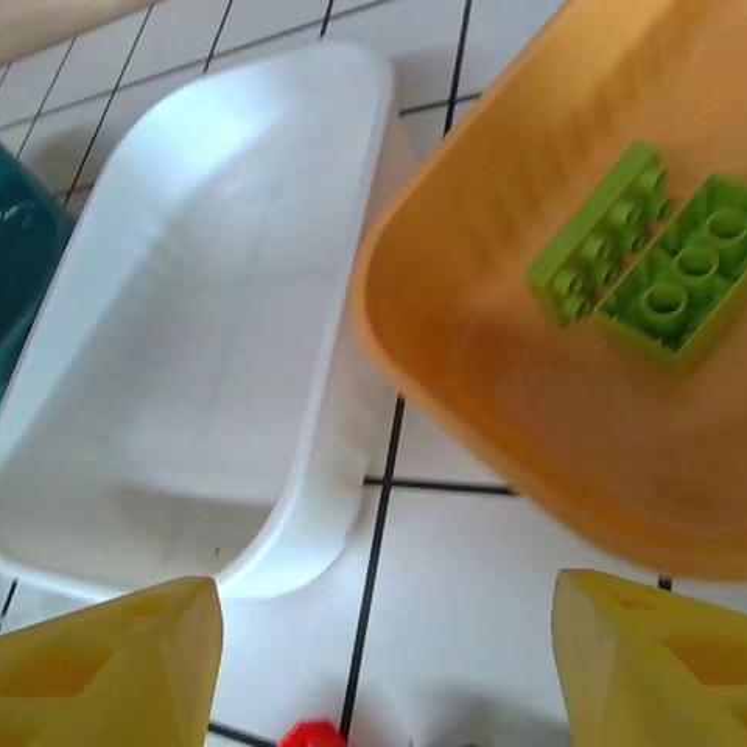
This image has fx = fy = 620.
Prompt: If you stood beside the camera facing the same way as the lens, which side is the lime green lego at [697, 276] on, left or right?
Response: right

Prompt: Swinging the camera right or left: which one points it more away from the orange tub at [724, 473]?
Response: left

